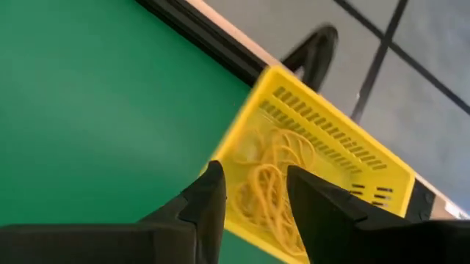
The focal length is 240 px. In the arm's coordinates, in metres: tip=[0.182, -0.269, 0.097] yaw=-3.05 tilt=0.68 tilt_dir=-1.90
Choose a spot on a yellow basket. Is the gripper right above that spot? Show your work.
Yellow basket: pixel (356, 164)
Going straight down, the gripper lands at: (214, 183)
Offset right in the image ≈ 0.126 m
Offset up in the image ≈ 0.018 m
Image right, in the arm's axes = (cos(yaw), sin(yaw)) = (cos(-3.05), sin(-3.05)) = (-0.996, -0.091)
Image up, in the arm's axes = (-sin(yaw), cos(yaw)) = (0.091, -0.996)
Move = offset right · image right + offset up · image up = 0.126 · (-0.996, -0.091) + 0.018 · (0.091, -0.996) = (-0.124, -0.029) m
Target = tip + move = (0.182, -0.269) + (-0.124, -0.029) = (0.058, -0.298) m
Length of the move = √((-0.124)² + (-0.029)²) = 0.127 m
Lined up (within 0.02 m)? 0.127 ≥ 0.02, so no
